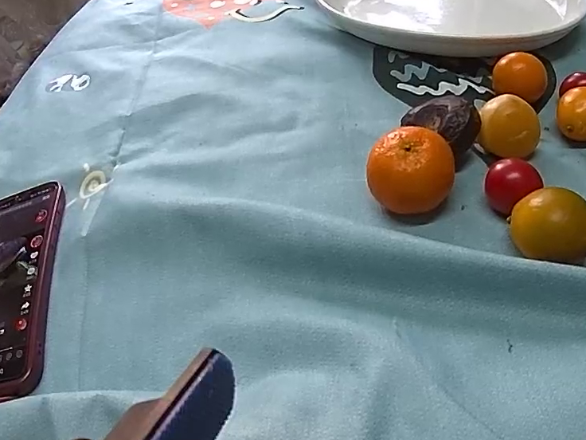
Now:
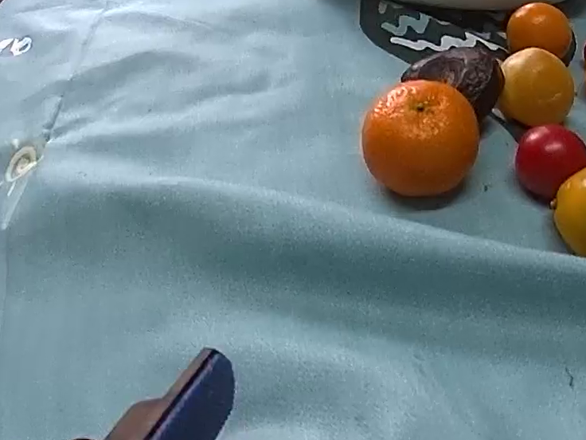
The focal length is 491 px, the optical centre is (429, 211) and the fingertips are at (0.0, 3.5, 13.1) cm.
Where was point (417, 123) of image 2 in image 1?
[405, 159]
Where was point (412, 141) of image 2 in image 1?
[401, 173]
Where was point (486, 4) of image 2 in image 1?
[480, 52]
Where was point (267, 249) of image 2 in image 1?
[294, 250]
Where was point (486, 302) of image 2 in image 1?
[451, 290]
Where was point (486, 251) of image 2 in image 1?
[450, 253]
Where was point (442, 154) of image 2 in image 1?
[424, 183]
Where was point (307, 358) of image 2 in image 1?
[320, 325]
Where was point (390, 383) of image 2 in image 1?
[376, 342]
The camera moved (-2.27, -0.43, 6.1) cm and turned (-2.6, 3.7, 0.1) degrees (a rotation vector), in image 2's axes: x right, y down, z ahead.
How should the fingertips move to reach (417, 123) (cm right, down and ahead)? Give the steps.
In image 1: (405, 159)
Lens distortion: small
With the camera's turn undone = (405, 159) rotated by (2.6, -3.7, -0.1) degrees = (373, 136)
Shift in x = 373 - 417 = -44 px
Pixels from centre = 373 - 429 = -56 px
Depth = (focal length · move right - pixels from centre · move ahead) / shift = (491 · (-2.27) - (-56) · 6.1) / (-44) = (-1114.57 - (-341.6)) / (-44) = -772.97 / (-44) = 17.6 cm
Right of the camera = (x - centre x) · depth / focal length = (417 - 429) · 17.6 / 491 = -0.4 cm
Down from the camera = (y - centre y) · depth / focal length = (123 - 211) · 17.6 / 491 = -3.2 cm
Offset = (right, down, depth) - fingertips = (-0.4, -3.2, 17.6) - (0.0, 3.5, 13.1) = (-0.4, -6.7, 4.5) cm
Would the fingertips close on that exact spot? no
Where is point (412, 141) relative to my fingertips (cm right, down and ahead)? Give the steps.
In image 1: (401, 173)
Lens distortion: small
With the camera's turn undone = (401, 173) rotated by (2.6, -3.7, -0.1) degrees = (369, 150)
Shift in x = 369 - 412 = -43 px
Pixels from centre = 369 - 429 = -60 px
Depth = (focal length · move right - pixels from centre · move ahead) / shift = (491 · (-2.27) - (-60) · 6.1) / (-43) = (-1114.57 - (-366)) / (-43) = -748.57 / (-43) = 17.4 cm
Right of the camera = (x - centre x) · depth / focal length = (412 - 429) · 17.4 / 491 = -0.6 cm
Down from the camera = (y - centre y) · depth / focal length = (141 - 211) · 17.4 / 491 = -2.5 cm
Offset = (right, down, depth) - fingertips = (-0.6, -2.5, 17.4) - (0.0, 3.5, 13.1) = (-0.6, -6.0, 4.3) cm
Would the fingertips close on that exact spot? no
